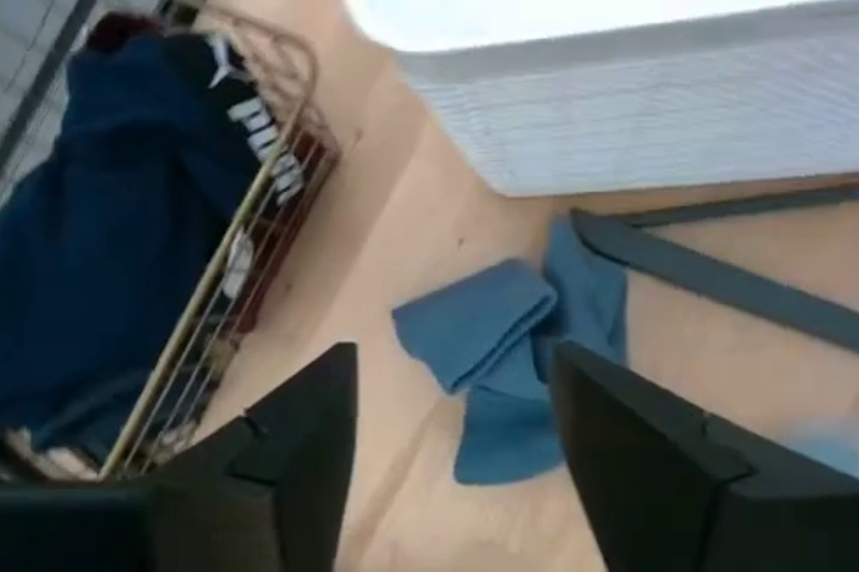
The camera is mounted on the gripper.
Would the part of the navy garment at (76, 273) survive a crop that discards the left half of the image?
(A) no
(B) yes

A

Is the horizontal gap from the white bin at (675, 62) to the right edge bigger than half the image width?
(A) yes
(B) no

B

